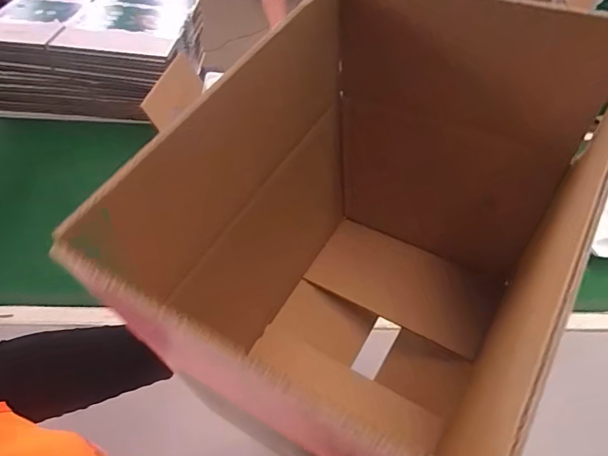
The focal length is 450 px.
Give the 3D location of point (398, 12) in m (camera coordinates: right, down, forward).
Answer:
(0.075, -0.173, 0.369)

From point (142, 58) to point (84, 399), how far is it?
968mm

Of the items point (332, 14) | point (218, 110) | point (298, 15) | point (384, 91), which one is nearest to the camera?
point (218, 110)

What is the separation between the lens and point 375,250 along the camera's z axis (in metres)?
0.62

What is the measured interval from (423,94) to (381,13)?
80 mm

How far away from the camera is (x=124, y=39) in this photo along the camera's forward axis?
1.24 m

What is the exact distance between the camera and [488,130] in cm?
40.7

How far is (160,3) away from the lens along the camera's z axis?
1.41 metres

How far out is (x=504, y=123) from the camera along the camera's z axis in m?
0.40

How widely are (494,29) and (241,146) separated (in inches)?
8.32

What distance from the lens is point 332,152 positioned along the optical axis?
497mm

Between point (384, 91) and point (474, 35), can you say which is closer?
point (474, 35)

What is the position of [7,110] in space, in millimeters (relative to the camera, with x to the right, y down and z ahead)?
(-833, -330, 1243)

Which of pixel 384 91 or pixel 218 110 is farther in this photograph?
pixel 384 91

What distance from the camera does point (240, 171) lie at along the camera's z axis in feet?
1.23

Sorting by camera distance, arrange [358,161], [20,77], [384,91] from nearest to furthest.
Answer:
[384,91] < [358,161] < [20,77]

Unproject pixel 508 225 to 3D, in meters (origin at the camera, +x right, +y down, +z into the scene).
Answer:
(0.210, -0.002, 0.467)

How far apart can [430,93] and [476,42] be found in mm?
60

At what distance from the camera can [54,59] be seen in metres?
1.17

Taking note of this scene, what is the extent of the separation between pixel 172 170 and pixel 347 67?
212mm

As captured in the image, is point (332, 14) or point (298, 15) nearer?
point (298, 15)

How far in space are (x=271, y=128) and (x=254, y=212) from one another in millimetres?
77

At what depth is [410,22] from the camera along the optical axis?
0.37 metres
